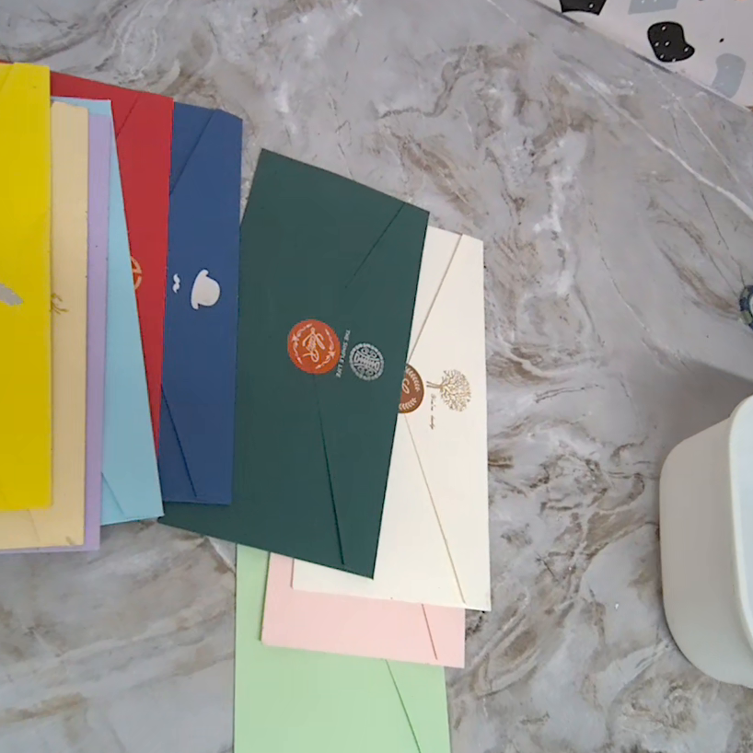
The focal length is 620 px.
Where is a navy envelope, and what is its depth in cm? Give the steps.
Pixel: (200, 354)
Edge pixels: (194, 502), (209, 110)
Size in the image = √((209 - 194)² + (502 - 110)²) = 392 px
True size ≈ 21.7 cm
Distance = focal length × true size / size in the image = 620 × 21.7 / 392 = 34.3 cm
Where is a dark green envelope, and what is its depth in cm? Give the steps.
Pixel: (329, 236)
Edge pixels: (266, 549), (363, 186)
Size in the image = √((363 - 266)² + (549 - 186)²) = 376 px
True size ≈ 21.9 cm
Distance = focal length × true size / size in the image = 620 × 21.9 / 376 = 36.1 cm
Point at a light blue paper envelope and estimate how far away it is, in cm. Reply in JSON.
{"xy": [132, 466], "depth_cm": 28.8}
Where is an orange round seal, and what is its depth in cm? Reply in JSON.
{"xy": [316, 343], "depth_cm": 34.5}
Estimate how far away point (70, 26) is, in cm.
35.5
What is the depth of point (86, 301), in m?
0.302
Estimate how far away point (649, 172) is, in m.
0.490
